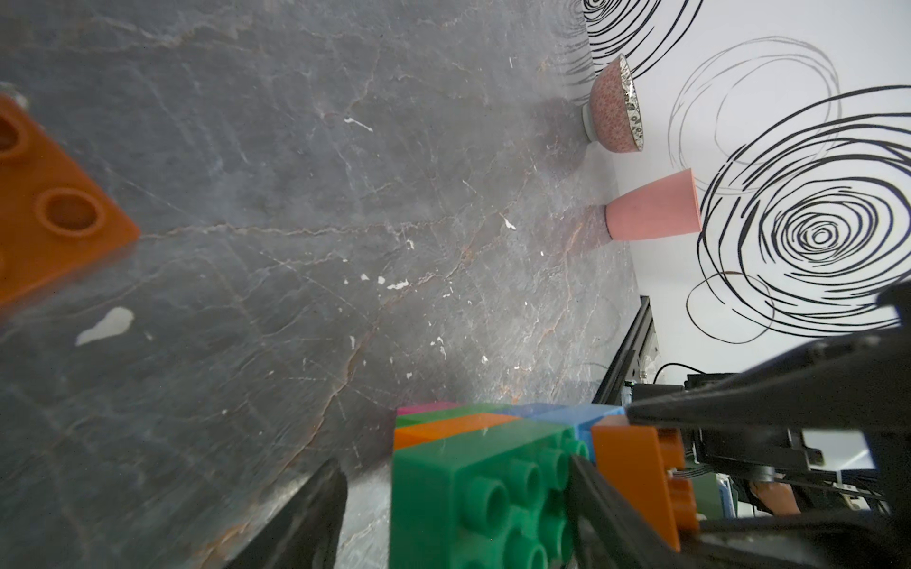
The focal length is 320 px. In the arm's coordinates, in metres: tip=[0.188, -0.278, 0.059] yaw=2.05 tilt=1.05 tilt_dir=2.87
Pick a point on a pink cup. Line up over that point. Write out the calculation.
Pink cup: at (651, 213)
Spot straight below the gripper: (451, 468)
Error right in the picture ≈ 0.390 m
Error up in the picture ≈ 0.209 m
Picture right, in the arm's axes = (cos(yaw), sin(yaw)) = (cos(2.05), sin(2.05)) = (-0.461, 0.887)
Picture up, in the arm's axes = (-sin(yaw), cos(yaw)) = (-0.887, -0.461)
Move = error right × picture right + error up × picture up = 0.390 × (-0.461, 0.887) + 0.209 × (-0.887, -0.461) = (-0.365, 0.250) m
Target = tip + move = (0.188, -0.278) + (-0.365, 0.250) = (-0.177, -0.028) m
Length of the move = √((-0.365)² + 0.250²) = 0.442 m
Lined up already (within 0.02 m)? 0.442 ≥ 0.02, so no
